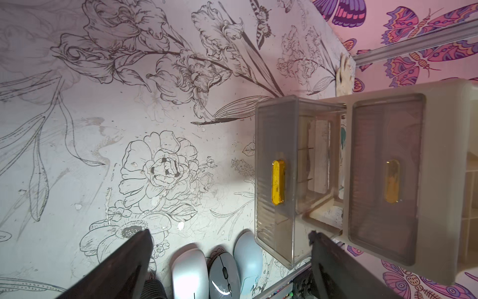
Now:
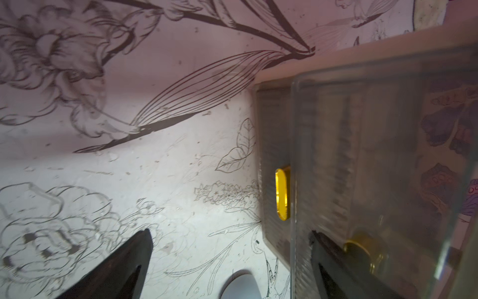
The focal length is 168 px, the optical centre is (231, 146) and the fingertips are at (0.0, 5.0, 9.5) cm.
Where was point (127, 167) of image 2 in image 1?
[207, 136]
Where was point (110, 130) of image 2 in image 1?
[205, 116]
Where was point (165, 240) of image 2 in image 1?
[214, 187]
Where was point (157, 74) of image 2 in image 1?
[226, 96]
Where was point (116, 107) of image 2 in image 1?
[209, 107]
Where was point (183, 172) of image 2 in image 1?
[228, 148]
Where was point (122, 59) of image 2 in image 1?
[215, 87]
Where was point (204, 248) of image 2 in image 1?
[230, 202]
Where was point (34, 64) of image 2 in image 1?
[188, 82]
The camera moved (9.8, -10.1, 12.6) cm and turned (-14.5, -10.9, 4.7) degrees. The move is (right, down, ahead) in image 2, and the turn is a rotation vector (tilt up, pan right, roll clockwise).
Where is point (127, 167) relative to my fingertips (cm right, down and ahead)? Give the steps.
Same point in image 1: (207, 136)
Lens distortion: small
With the camera's turn undone = (207, 136) rotated by (14.5, 10.9, -4.7) degrees = (236, 93)
Parallax in x = 236 − 127 = 109 px
Pixels from centre = 236 − 231 = 5 px
Depth = (focal length × move right − pixels from centre × move ahead) ÷ parallax = (168 × 9.8 − 5 × 12.6) ÷ 109 = (1646.4 − 63) ÷ 109 = 1583.4 ÷ 109 = 14.5 cm
Right of the camera = (x − centre x) × depth ÷ focal length = (127 − 231) × 14.5 ÷ 168 = -9.0 cm
Down from the camera = (y − centre y) × depth ÷ focal length = (167 − 146) × 14.5 ÷ 168 = 1.8 cm
Offset = (right, down, depth) − fingertips = (-9.0, 1.8, 14.5) − (0.0, 5.0, 9.5) = (-9.0, -3.2, 5.0) cm
If I closed now, would that point be between the fingertips? no
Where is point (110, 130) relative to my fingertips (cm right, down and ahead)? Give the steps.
Same point in image 1: (205, 116)
Lens distortion: small
With the camera's turn undone = (205, 116) rotated by (14.5, 10.9, -4.7) degrees = (232, 71)
Parallax in x = 232 − 110 = 122 px
Pixels from centre = 232 − 231 = 1 px
Depth = (focal length × move right − pixels from centre × move ahead) ÷ parallax = (168 × 9.8 − 1 × 12.6) ÷ 122 = (1646.4 − 12.6) ÷ 122 = 1633.8 ÷ 122 = 13.4 cm
Right of the camera = (x − centre x) × depth ÷ focal length = (110 − 231) × 13.4 ÷ 168 = -9.7 cm
Down from the camera = (y − centre y) × depth ÷ focal length = (130 − 146) × 13.4 ÷ 168 = -1.3 cm
Offset = (right, down, depth) − fingertips = (-9.7, -1.3, 13.4) − (0.0, 5.0, 9.5) = (-9.7, -6.3, 3.9) cm
If I closed now, would that point be between the fingertips? no
